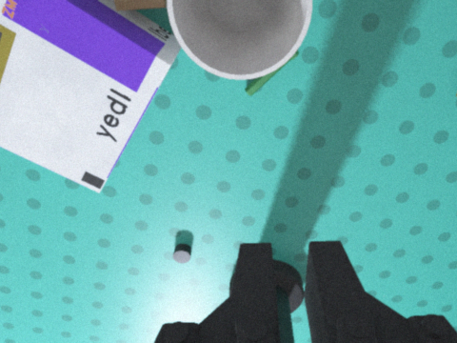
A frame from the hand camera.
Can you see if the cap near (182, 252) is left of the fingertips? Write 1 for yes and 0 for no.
1

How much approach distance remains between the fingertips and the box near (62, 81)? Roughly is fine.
about 17 centimetres

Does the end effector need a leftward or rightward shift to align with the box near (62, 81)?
left

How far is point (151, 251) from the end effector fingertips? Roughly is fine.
about 34 centimetres

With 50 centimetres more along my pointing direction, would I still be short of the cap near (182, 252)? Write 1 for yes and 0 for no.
0

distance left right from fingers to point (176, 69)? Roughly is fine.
left: 7 centimetres

